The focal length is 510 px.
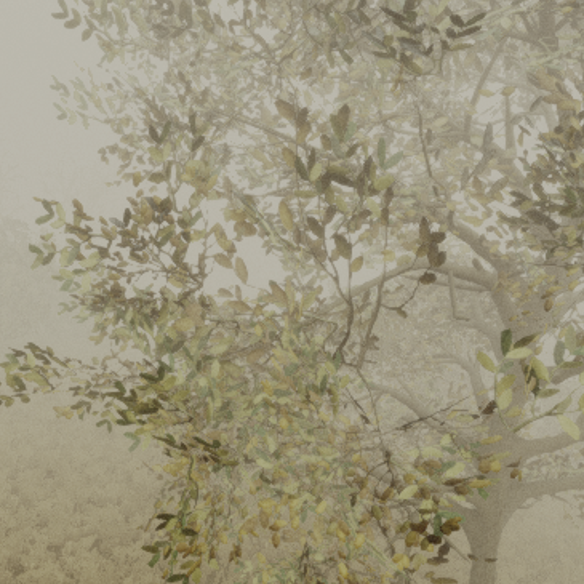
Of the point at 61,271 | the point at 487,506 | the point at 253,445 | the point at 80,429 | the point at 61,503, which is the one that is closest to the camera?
the point at 61,271

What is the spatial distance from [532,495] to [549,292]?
615 cm

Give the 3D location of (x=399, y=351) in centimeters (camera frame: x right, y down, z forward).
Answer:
(251, 153, 1309)

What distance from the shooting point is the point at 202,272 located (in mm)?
4736

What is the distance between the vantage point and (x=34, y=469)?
11.3 meters

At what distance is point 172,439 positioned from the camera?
3988 millimetres

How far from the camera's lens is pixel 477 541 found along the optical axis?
859cm

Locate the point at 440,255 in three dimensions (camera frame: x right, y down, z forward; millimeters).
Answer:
(1174, -275, 4500)

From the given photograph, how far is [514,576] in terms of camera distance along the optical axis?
1219 cm

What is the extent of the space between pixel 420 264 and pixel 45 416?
44.1 feet

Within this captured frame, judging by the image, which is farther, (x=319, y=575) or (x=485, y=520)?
(x=485, y=520)

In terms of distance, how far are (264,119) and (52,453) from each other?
10.9 m

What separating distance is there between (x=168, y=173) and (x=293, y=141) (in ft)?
9.00

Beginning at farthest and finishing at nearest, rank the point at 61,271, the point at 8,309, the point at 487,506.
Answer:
the point at 8,309 → the point at 487,506 → the point at 61,271

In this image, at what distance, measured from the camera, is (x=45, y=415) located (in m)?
15.2

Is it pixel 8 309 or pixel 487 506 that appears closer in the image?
pixel 487 506

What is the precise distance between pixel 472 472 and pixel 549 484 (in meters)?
4.21

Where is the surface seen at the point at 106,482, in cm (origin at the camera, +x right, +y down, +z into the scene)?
(-492, 504, 1253)

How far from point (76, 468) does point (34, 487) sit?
2111 mm

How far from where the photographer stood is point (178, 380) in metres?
4.47

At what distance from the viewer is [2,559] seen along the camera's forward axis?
8.54 m

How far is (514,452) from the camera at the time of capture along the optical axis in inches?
339
